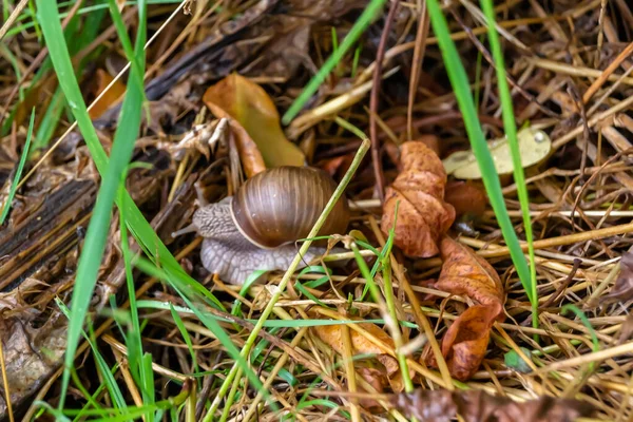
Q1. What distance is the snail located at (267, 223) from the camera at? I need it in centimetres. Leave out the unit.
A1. 27.4

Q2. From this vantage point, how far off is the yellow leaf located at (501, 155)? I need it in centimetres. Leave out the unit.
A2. 28.4

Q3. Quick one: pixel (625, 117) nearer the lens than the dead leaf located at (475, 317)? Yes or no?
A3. No

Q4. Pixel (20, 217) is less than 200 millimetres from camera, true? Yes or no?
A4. No

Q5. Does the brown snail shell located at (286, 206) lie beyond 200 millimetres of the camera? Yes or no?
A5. Yes

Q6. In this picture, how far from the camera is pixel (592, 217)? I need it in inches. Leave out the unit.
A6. 10.3

